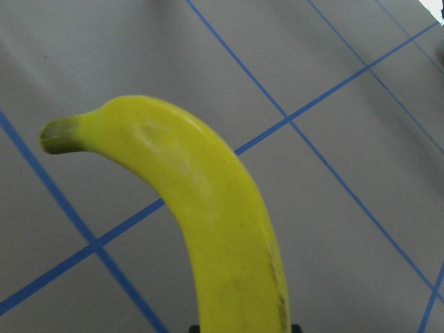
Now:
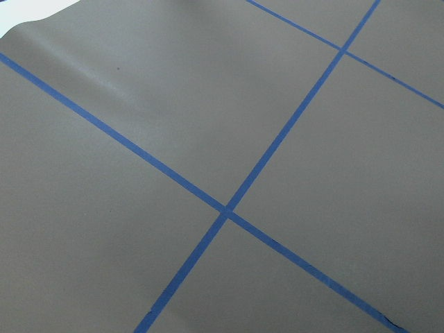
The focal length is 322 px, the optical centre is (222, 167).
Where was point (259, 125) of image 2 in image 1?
hidden
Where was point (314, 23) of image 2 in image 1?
[272, 83]
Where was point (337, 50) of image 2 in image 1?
[282, 116]
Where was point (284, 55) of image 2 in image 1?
[229, 104]
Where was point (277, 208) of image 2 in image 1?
[149, 260]
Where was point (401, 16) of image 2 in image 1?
[356, 106]
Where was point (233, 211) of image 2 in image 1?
[99, 250]
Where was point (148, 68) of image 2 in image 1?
[79, 67]
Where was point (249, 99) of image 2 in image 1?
hidden
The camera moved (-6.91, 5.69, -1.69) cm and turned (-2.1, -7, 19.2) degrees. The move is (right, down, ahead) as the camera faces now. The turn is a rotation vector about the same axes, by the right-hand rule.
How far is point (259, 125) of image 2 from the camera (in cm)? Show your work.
Same point in image 1: hidden, so can't triangulate
Depth by eye ≈ 45.8 cm
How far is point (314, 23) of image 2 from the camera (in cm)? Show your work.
Same point in image 1: (272, 83)
Lens distortion: small
Corrected for the turn = (272, 83) rotated by (2.1, 7, -19.2) degrees = (279, 50)
Parallax in x = 279 - 314 = -35 px
Pixels from centre = 279 - 222 = 57 px
Depth = (focal length × move right - pixels from centre × move ahead) / parallax = (322 × (-6.91) - 57 × (-1.69)) / (-35) = (-2225.02 - (-96.33)) / (-35) = -2128.69 / (-35) = 60.8 cm
